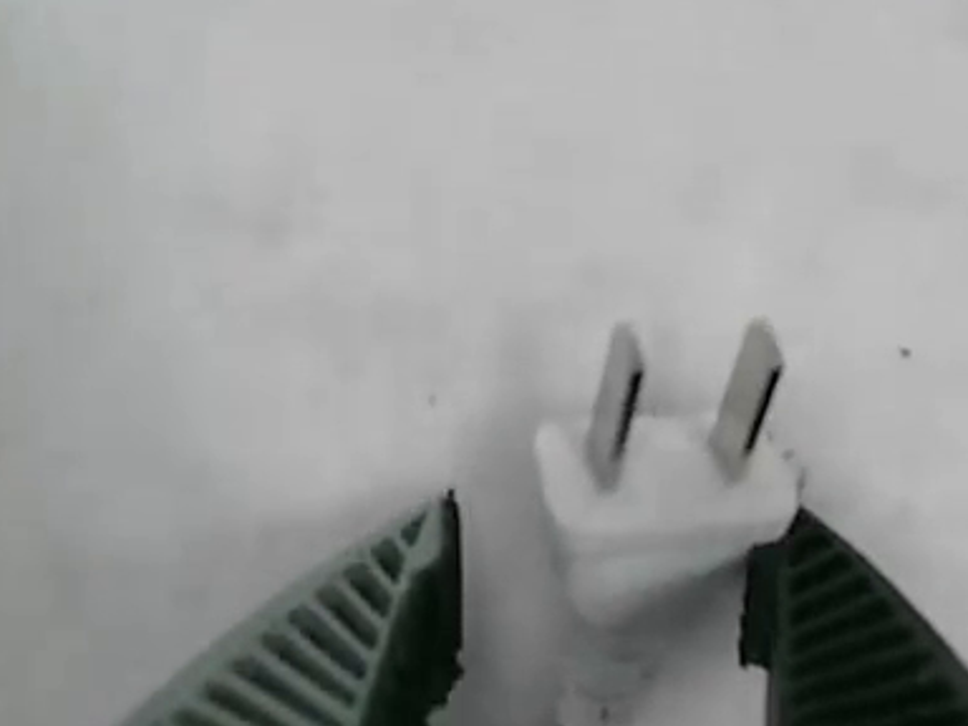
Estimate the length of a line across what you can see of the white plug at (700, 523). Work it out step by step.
Physical size: about 2.2 cm
Edges: (556, 536), (792, 515)
Size in pixels = sqrt((792 - 556)^2 + (536 - 515)^2) = 237 px
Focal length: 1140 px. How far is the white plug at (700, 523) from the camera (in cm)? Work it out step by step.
Distance = focal length * physical size / size in pixels = 1140 * 2.2 / 237 = 10.6 cm
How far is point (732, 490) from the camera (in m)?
0.110
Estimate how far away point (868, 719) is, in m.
0.086
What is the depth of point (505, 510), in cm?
13.9
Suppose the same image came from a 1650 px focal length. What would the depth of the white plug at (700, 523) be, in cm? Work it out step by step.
Distance = focal length * physical size / size in pixels = 1650 * 2.2 / 237 = 15.3 cm
